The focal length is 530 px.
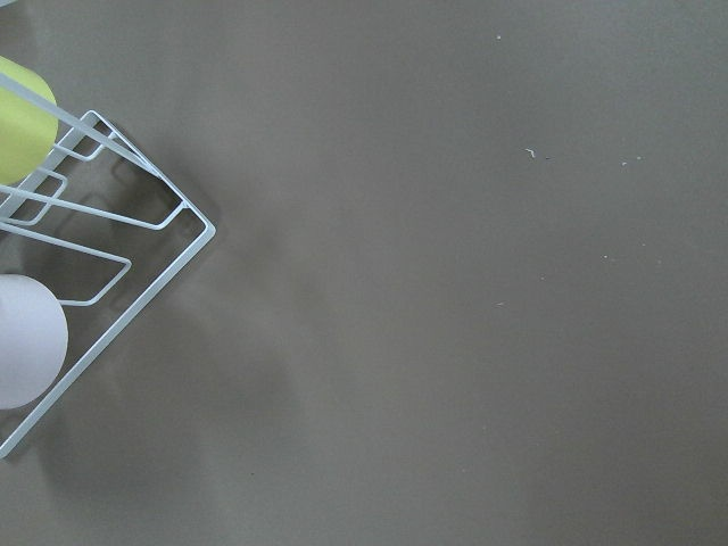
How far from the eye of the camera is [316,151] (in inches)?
14.67

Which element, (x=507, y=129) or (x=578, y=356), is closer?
(x=578, y=356)

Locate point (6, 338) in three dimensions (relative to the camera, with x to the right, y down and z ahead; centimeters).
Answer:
(-18.0, 3.1, 26.5)

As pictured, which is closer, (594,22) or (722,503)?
(722,503)

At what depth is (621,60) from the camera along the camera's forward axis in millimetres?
356

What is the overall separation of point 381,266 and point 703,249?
0.206 m

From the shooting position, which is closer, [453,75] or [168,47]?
[453,75]

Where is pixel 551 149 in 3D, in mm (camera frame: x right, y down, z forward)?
(125, -85, 354)

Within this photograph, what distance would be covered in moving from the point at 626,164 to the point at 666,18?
0.106 metres

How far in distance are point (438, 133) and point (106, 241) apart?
0.816 feet

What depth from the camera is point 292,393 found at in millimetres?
355

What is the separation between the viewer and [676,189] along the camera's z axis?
342 millimetres

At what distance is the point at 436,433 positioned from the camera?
342 millimetres

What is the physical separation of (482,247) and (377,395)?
0.395 ft

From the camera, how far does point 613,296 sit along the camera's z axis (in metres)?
0.339

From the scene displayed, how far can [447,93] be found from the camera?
367 mm

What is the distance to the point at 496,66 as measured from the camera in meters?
0.365
